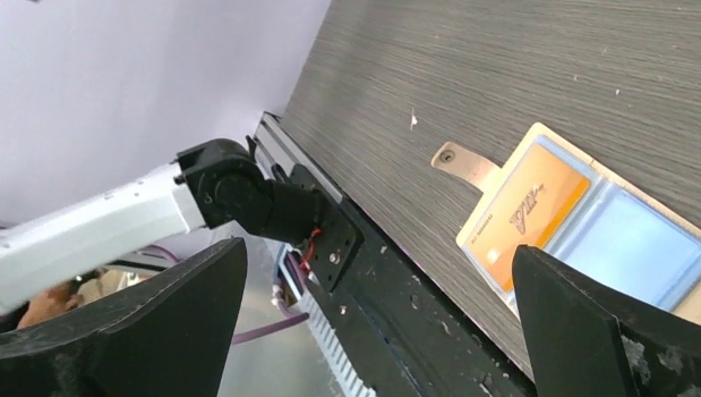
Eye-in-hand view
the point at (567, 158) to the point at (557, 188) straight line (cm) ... 2.0
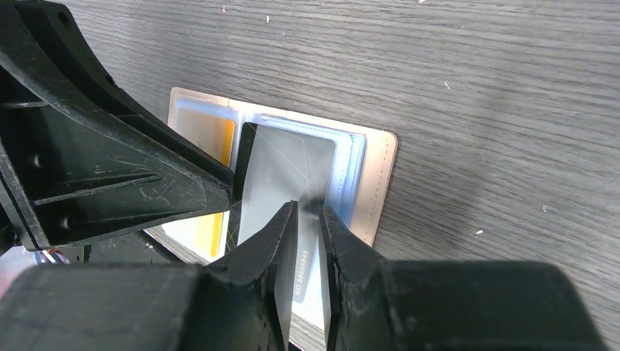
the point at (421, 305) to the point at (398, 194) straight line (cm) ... 11.2
